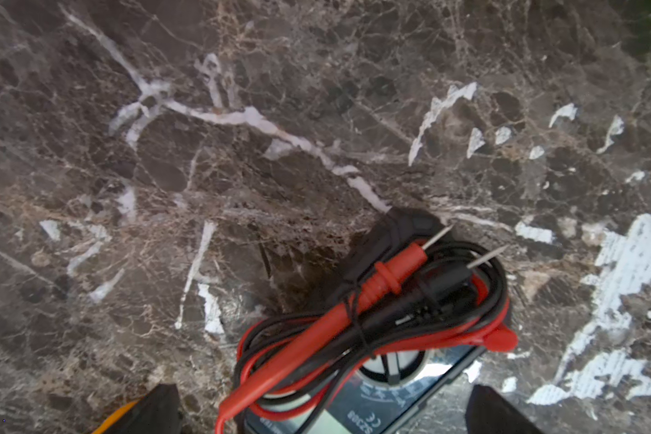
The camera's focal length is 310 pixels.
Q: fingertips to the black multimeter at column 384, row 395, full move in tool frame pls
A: right 2.7 cm, down 3.0 cm, forward 2.4 cm
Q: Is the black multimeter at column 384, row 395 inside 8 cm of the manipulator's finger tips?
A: yes
